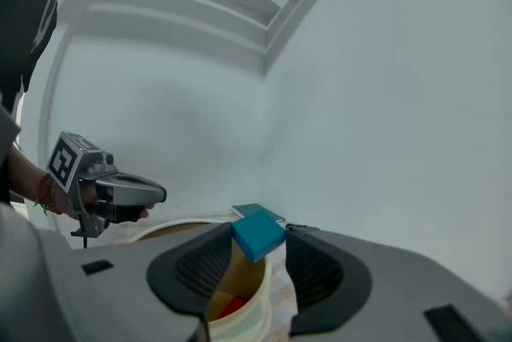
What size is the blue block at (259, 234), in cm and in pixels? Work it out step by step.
Real span: about 3.3 cm
Edge pixels: (246, 216), (271, 251)
Span in the image = sqrt((271 - 246)^2 + (251 - 216)^2) = 43 px
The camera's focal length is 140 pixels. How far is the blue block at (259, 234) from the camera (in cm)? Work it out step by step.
Distance = focal length * real span / span in the image = 140 * 3.3 / 43 = 10.7 cm
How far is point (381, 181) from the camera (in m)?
0.331
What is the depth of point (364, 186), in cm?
36.8
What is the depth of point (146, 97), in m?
0.464
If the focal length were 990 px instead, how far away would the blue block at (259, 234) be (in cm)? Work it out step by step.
Distance = focal length * real span / span in the image = 990 * 3.3 / 43 = 76.0 cm
